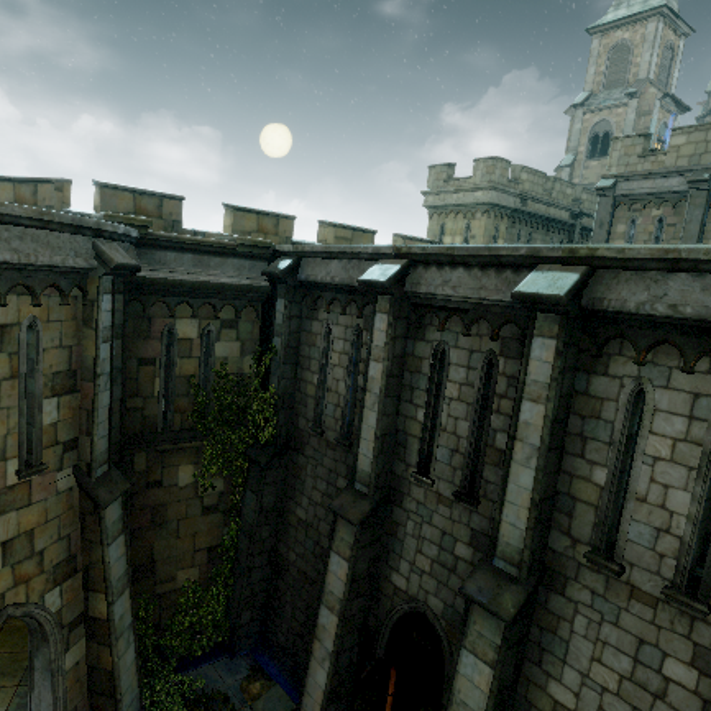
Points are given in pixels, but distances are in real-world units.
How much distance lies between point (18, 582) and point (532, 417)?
859cm

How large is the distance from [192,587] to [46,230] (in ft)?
29.0

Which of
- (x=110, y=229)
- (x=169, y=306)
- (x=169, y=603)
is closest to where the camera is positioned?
(x=110, y=229)

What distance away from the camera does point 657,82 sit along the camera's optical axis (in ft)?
145

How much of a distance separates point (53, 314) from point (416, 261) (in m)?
6.29

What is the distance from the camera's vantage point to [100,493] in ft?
30.2

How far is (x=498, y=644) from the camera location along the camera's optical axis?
7853mm

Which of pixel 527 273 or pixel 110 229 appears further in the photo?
pixel 110 229

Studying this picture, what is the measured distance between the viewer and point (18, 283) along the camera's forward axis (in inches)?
293

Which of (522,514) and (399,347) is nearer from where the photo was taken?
(522,514)

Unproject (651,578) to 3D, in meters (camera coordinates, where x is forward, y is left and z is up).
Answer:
(7.17, -3.73, -2.87)

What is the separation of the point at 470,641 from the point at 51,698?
7.52 metres

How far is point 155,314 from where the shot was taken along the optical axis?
1117 cm

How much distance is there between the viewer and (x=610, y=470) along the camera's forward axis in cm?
752

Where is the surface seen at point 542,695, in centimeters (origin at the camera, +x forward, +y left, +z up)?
(808, -273, -506)

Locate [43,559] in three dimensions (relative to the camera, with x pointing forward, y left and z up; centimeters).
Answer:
(851, 545, -355)

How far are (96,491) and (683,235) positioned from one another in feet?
70.4

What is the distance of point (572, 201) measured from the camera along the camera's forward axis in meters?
30.3

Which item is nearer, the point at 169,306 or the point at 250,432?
the point at 169,306

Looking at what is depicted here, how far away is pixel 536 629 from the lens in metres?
8.21

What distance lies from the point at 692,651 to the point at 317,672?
673 cm

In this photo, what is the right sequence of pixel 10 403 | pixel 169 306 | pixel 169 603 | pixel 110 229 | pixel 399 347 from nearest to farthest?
pixel 10 403 < pixel 110 229 < pixel 399 347 < pixel 169 306 < pixel 169 603

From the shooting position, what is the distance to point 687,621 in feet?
22.6
